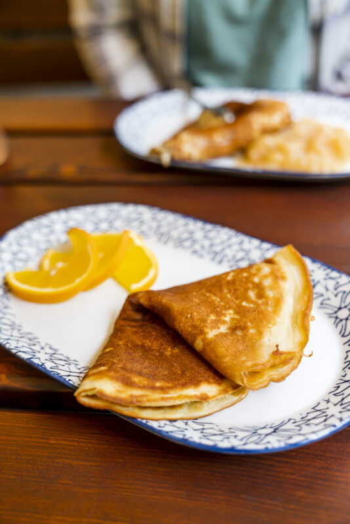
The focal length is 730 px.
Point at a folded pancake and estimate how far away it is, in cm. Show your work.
Pixel: (244, 318)
Endpoints: (146, 307), (309, 316)
Size in pixels = √((309 - 146)² + (316 - 307)²) = 163 px
Physical size ≈ 10.9 cm
Depth = focal length · physical size / size in pixels = 730 · 10.9 / 163 = 48.8 cm
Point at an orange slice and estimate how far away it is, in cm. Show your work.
Pixel: (59, 272)
Endpoints: (18, 296), (96, 249)
Size in pixels = √((96 - 18)² + (296 - 249)²) = 91 px
Physical size ≈ 7.0 cm
Depth = focal length · physical size / size in pixels = 730 · 7.0 / 91 = 56.2 cm
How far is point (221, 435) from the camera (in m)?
0.425
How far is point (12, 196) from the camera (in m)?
0.698
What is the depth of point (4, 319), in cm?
52.3
